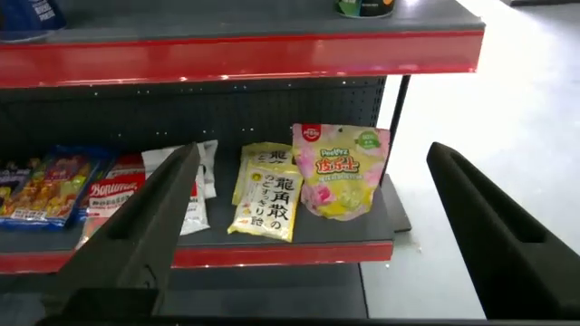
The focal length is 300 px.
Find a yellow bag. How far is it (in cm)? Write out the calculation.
Pixel: (265, 217)
Edge pixels: (243, 195), (296, 205)
Size in the image = √((296 − 243)² + (205 − 195)²) = 54 px
Real size ≈ 11.6 cm
Distance = focal length × real size ÷ size in the image = 300 × 11.6 ÷ 54 = 64.4 cm
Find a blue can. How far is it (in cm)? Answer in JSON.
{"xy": [31, 17], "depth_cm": 27.7}
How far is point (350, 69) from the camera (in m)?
0.295
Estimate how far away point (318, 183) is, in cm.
57.3
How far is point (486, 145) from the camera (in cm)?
148.8
